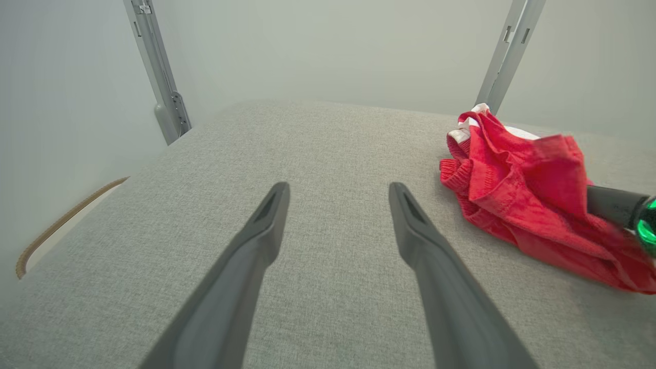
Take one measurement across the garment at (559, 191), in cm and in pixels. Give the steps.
Physical size ~ 9.9 cm
Endpoints: (535, 258), (577, 145)
Size in the image = sqrt((577 - 535)**2 + (258 - 145)**2) = 121 px
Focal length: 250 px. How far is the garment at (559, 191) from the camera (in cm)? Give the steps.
Distance from the camera = focal length * physical size / size in the image = 250 * 9.9 / 121 = 20.5 cm
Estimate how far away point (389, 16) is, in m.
0.64
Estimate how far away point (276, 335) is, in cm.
17.6
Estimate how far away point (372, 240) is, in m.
0.23
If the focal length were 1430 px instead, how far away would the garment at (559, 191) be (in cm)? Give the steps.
Distance from the camera = focal length * physical size / size in the image = 1430 * 9.9 / 121 = 117.0 cm
